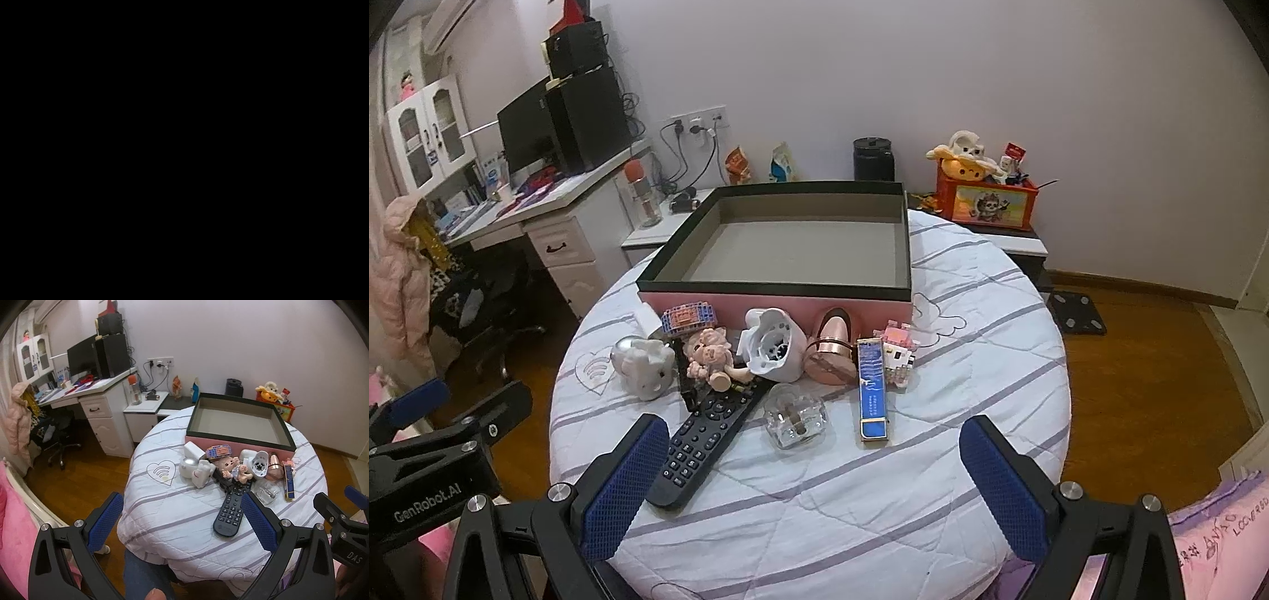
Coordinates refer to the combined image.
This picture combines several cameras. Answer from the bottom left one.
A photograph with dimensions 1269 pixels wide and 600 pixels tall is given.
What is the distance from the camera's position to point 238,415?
1.514 ft

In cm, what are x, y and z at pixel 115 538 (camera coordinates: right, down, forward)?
(-47.7, 63.6, 81.7)

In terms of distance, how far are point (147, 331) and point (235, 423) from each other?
3.868 feet

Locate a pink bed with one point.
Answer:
[14,526]

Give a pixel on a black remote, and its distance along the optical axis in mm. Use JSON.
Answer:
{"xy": [231, 512], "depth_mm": 223}

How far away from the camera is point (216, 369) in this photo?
3.496ft

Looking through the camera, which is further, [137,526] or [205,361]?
[205,361]

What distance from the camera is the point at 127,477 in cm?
117.2

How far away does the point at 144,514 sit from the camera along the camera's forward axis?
0.805 ft

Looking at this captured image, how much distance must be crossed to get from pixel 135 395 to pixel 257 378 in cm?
108.6

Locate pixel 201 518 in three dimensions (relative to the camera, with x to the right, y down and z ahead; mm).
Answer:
(37, 119, 231)

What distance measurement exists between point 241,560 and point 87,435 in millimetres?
2066

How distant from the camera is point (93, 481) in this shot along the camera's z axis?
1.14 m

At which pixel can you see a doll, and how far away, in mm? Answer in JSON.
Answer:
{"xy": [233, 469], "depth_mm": 269}

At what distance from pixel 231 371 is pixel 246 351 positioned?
24.0 cm

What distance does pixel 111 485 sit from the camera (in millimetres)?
1119

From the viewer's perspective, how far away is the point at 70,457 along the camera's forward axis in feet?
4.51

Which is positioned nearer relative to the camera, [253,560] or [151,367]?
[253,560]

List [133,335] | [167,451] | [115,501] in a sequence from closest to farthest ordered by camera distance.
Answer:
[115,501] < [167,451] < [133,335]

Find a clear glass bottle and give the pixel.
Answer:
(267, 495)

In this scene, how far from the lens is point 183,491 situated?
0.27 metres

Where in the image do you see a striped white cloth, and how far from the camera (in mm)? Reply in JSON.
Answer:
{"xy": [175, 521], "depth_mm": 230}

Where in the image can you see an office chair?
(55, 436)
